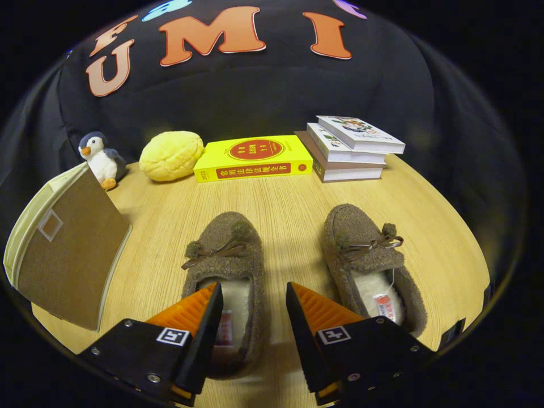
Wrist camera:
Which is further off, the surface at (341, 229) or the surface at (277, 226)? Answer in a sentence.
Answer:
Between the surface at (341, 229) and the surface at (277, 226), the one lying at greater depth is the surface at (277, 226).
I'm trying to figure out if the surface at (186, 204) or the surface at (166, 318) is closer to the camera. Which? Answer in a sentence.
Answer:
Between the surface at (186, 204) and the surface at (166, 318), the one closer to the camera is the surface at (166, 318).
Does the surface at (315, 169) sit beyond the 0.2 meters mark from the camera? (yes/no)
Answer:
yes
